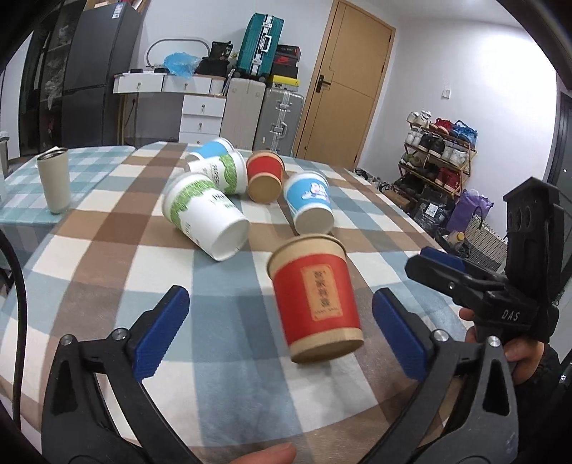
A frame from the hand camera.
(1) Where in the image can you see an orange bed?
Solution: not in frame
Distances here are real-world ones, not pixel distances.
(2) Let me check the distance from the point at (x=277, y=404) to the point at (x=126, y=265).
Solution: about 213 millimeters
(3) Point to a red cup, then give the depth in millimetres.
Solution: (x=316, y=300), 148 millimeters
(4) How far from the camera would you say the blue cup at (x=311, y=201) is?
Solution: about 319 millimeters
